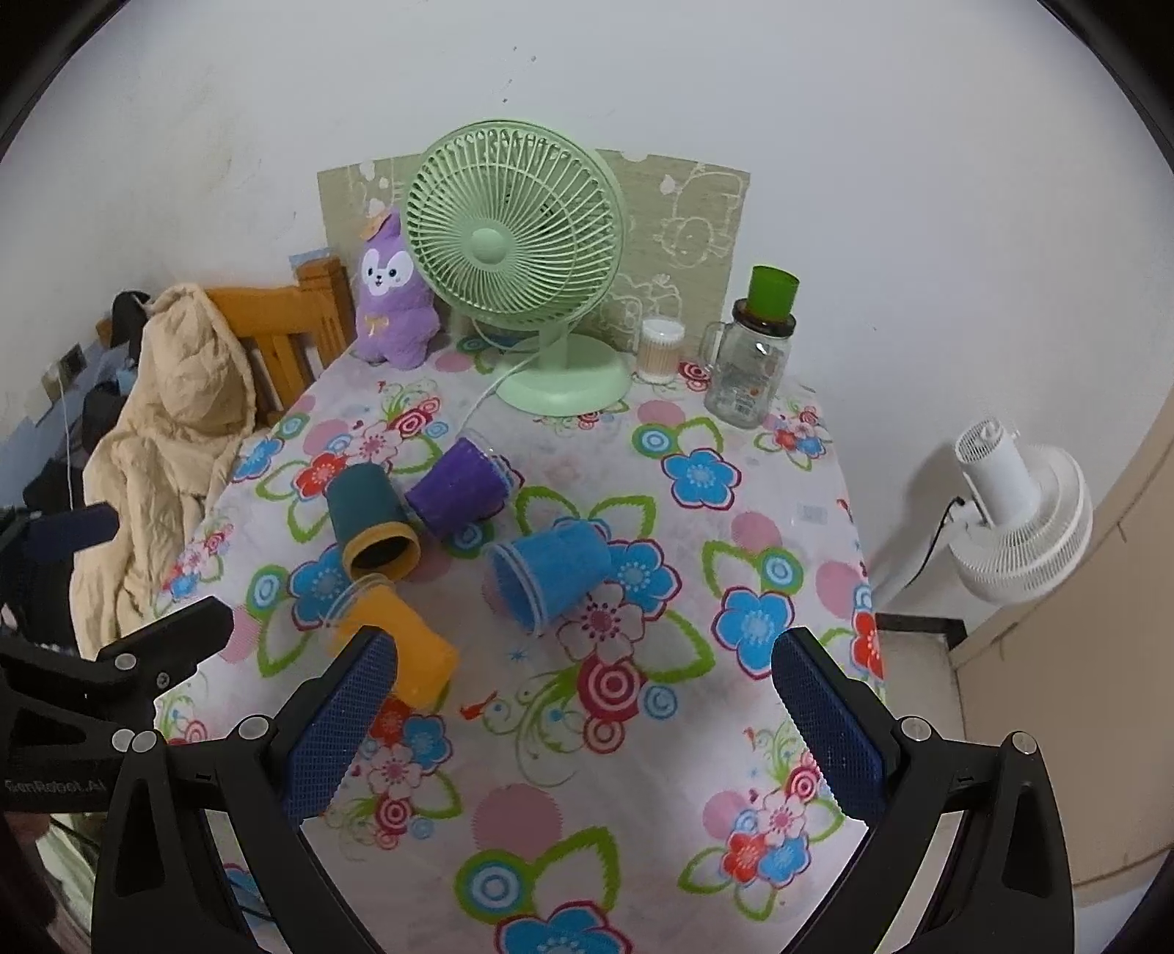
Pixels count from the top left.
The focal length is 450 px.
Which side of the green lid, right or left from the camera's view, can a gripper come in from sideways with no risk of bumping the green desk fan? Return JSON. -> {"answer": "right"}
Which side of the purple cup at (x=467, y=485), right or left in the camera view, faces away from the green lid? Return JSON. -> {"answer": "left"}
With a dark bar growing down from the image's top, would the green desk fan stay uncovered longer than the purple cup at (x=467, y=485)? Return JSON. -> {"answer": "no"}
